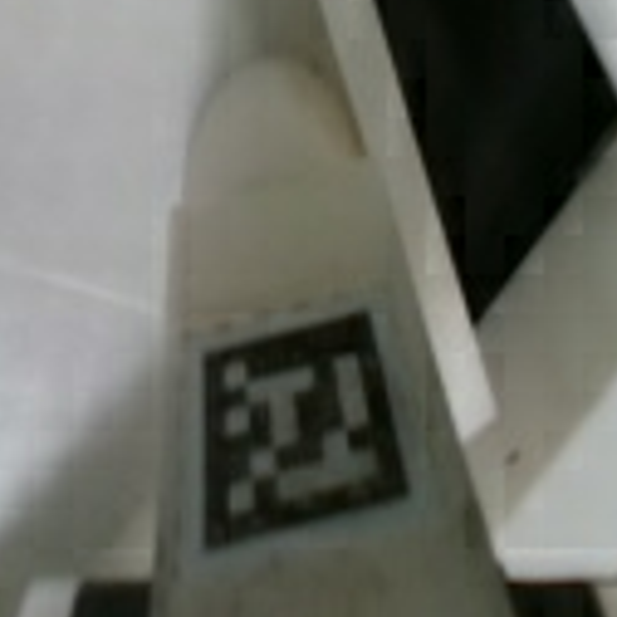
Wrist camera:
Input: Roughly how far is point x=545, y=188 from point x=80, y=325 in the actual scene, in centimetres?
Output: 8.7
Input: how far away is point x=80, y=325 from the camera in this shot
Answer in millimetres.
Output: 130
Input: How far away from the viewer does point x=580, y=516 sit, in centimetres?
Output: 13.8
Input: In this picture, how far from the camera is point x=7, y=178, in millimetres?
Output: 122
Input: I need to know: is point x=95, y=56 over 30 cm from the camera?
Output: no
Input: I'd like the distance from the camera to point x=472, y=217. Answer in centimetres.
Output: 14.8
